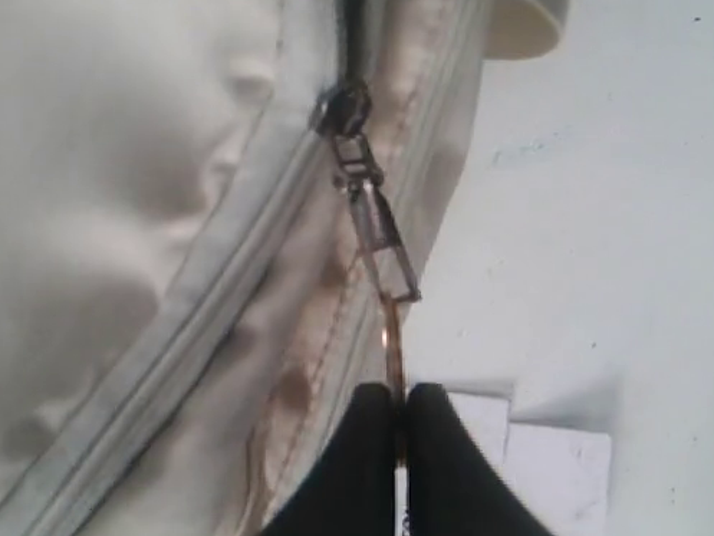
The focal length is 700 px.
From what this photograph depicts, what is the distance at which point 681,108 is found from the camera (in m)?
0.282

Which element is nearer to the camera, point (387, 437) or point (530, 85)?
point (387, 437)

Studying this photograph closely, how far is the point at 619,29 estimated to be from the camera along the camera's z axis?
280 millimetres

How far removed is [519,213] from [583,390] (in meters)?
0.072

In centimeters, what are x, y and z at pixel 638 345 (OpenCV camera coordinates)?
(11.0, 3.0, 27.4)

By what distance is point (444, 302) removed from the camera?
26.7 cm

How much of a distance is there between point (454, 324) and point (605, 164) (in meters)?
0.088

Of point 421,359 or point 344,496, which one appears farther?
point 421,359

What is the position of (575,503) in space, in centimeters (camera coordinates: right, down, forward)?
(8.3, 8.9, 26.8)

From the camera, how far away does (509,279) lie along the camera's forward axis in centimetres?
27.0

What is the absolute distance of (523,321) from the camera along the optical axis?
27.0 cm

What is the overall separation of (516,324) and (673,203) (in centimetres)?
8.1

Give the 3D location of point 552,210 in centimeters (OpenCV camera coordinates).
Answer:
(7.6, -2.2, 27.3)

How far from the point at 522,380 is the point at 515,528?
0.199 metres

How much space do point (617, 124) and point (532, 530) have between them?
0.236 meters

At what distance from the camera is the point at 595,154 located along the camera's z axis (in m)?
0.276

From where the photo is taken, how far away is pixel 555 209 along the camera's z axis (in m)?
0.273

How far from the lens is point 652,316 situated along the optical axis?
10.83 inches

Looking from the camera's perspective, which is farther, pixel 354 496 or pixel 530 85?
pixel 530 85

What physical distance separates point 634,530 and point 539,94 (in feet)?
0.566

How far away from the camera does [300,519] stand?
0.259 ft
